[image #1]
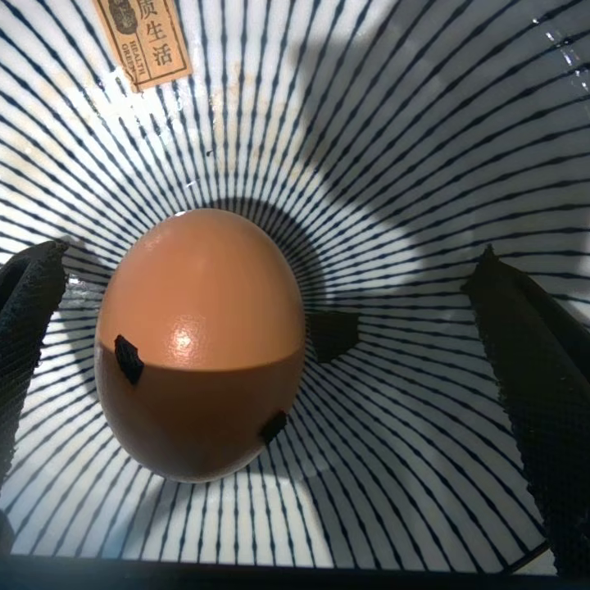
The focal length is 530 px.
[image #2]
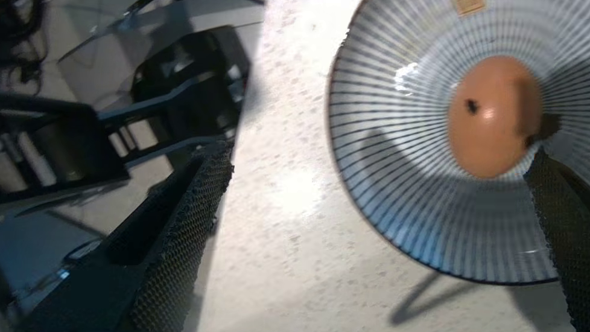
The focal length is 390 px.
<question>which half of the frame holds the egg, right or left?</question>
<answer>right</answer>
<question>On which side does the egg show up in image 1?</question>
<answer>left</answer>
